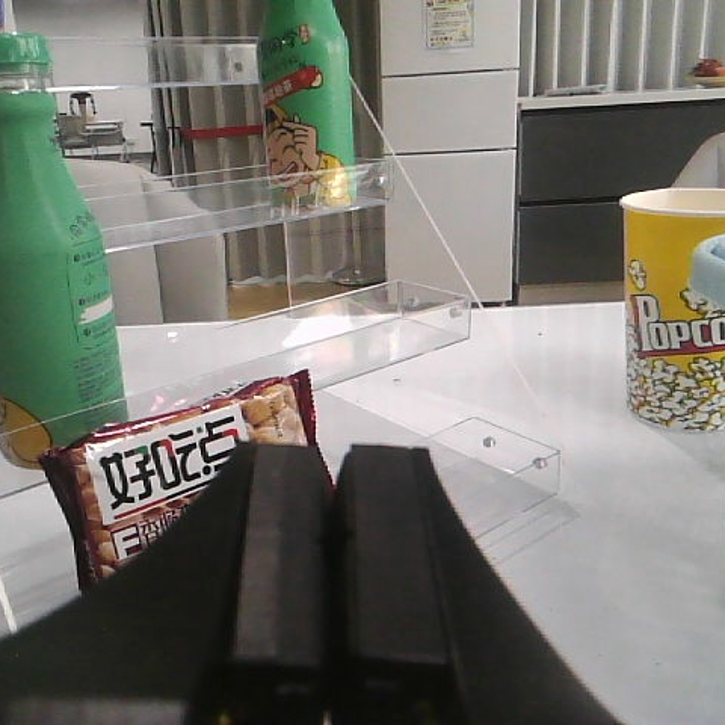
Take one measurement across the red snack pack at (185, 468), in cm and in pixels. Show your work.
True size ≈ 13.3 cm
Edge pixels: (67, 519), (313, 414)
Size in the image = √((313 - 67)² + (519 - 414)²) = 267 px
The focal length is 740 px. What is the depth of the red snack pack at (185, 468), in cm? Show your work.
Distance from the camera = focal length · true size / size in the image = 740 · 13.3 / 267 = 36.9 cm
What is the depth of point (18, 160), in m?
0.337
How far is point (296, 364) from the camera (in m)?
0.437
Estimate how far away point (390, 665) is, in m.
0.069
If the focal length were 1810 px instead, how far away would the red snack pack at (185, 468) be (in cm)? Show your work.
Distance from the camera = focal length · true size / size in the image = 1810 · 13.3 / 267 = 90.2 cm
